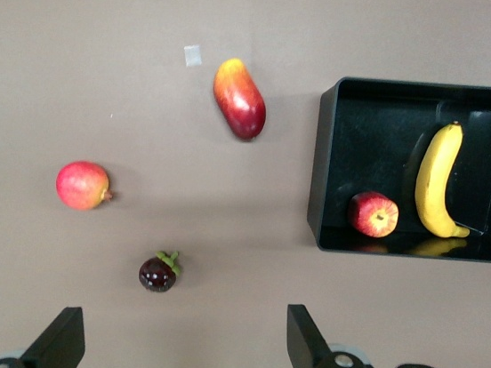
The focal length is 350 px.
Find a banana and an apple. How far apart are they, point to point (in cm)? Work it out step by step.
Banana: pixel (442, 152), depth ≈ 52.3 cm
Apple: pixel (373, 214), depth ≈ 51.3 cm
Offset in the image plane ≈ 14.6 cm
Depth offset = 52.3 − 51.3 = 1.0 cm
Total distance = √(offset in the image plane² + depth offset²) = √(14.6² + 1.0²) = 14.6 cm
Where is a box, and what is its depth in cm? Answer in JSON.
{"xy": [377, 126], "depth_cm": 55.2}
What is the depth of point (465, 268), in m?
0.589
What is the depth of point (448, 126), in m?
0.529
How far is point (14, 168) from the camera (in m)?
0.582
